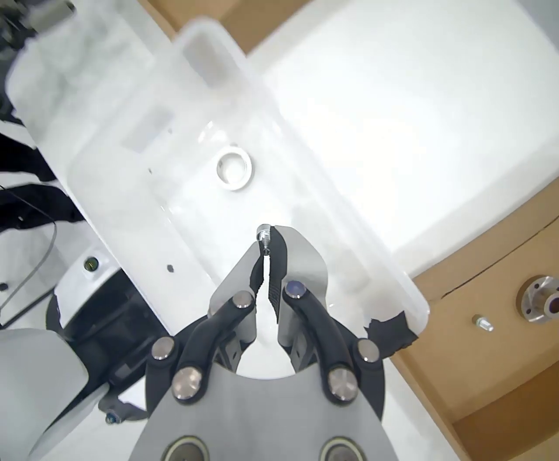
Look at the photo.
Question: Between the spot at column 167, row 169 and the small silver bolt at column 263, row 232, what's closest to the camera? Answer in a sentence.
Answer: Of the spot at column 167, row 169 and the small silver bolt at column 263, row 232, the camera is closer to the small silver bolt at column 263, row 232.

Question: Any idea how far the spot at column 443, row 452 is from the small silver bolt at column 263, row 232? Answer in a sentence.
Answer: The spot at column 443, row 452 and the small silver bolt at column 263, row 232 sit about 15.8 inches from each other.

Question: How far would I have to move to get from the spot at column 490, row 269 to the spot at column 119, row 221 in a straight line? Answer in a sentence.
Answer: A string stretched from the spot at column 490, row 269 to the spot at column 119, row 221 would measure 16.2 inches.

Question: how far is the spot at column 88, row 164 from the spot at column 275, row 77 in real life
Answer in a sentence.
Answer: The spot at column 275, row 77 and the spot at column 88, row 164 are 9.0 inches apart.

